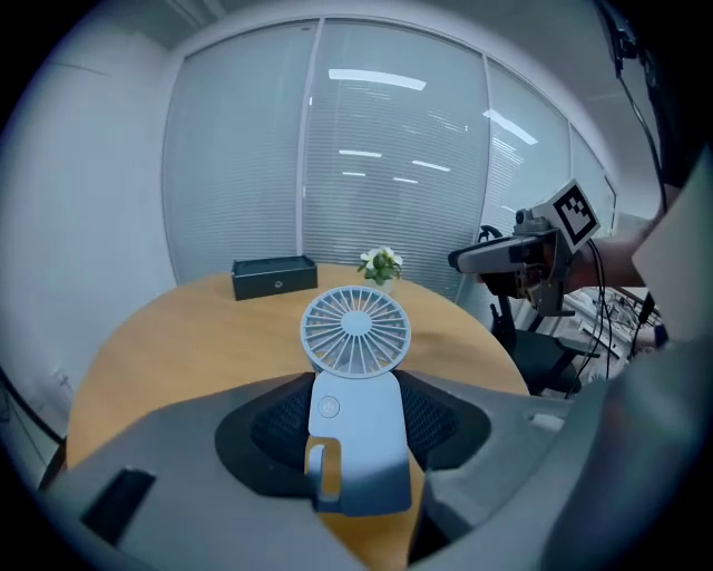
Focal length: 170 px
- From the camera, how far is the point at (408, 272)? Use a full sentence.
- The point at (408, 272) has a depth from the camera of 1.030 m.
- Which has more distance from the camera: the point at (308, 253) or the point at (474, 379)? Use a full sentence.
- Of the point at (474, 379) and the point at (308, 253), the one farther from the camera is the point at (308, 253).
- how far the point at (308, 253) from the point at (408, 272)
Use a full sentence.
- The direct distance between the point at (308, 253) and the point at (408, 272) works out to 0.625 m.
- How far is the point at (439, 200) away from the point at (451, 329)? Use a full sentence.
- The actual distance between the point at (439, 200) and the point at (451, 329) is close to 0.808 m.
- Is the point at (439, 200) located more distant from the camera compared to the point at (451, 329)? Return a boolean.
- True
